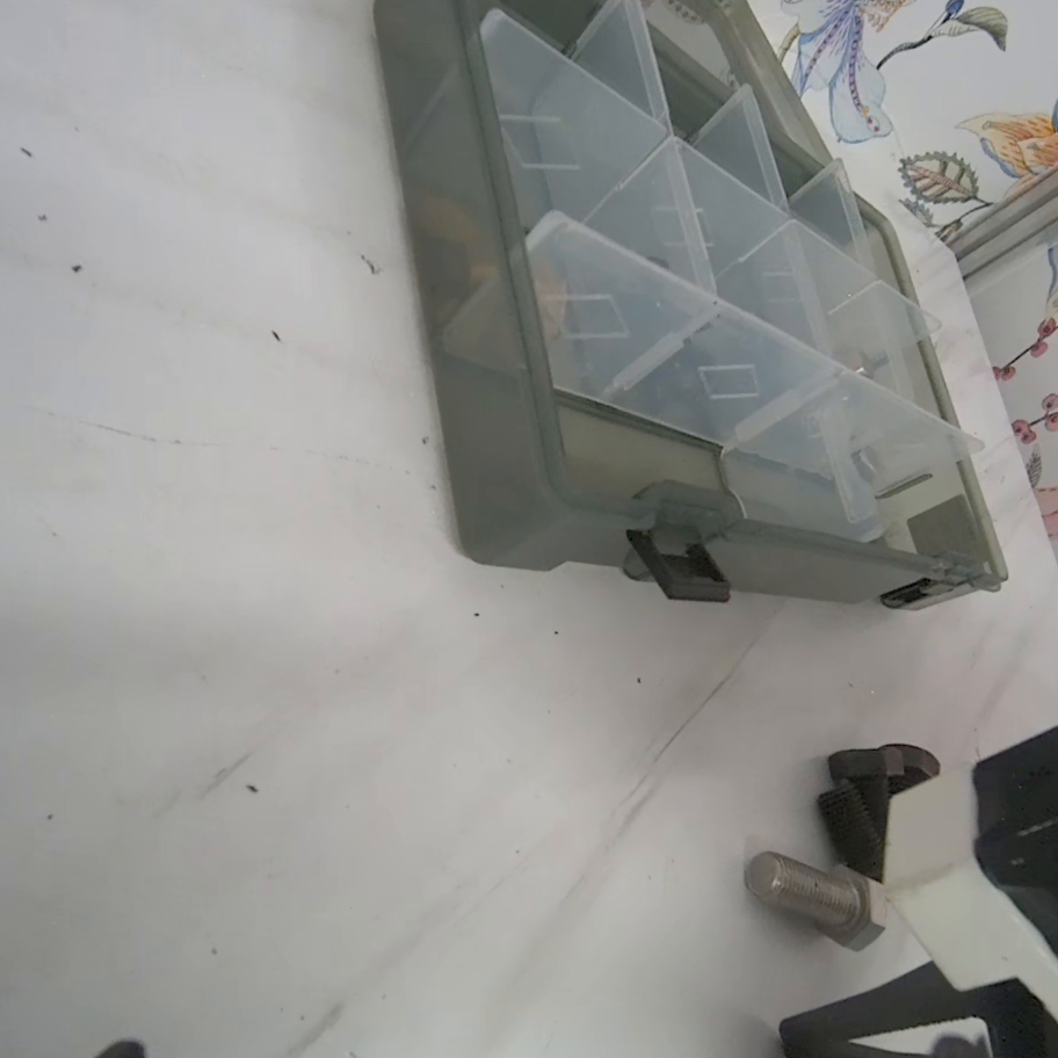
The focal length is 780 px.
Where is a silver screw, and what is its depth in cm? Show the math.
Pixel: (812, 901)
Opposite edges: (750, 859), (884, 926)
Size in pixels = sqrt((884 - 750)^2 + (926 - 859)^2) = 150 px
True size: about 5.1 cm
Distance = focal length * true size / size in pixels = 780 * 5.1 / 150 = 26.5 cm
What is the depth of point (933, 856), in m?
0.15
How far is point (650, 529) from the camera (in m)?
0.21
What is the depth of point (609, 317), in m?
0.23
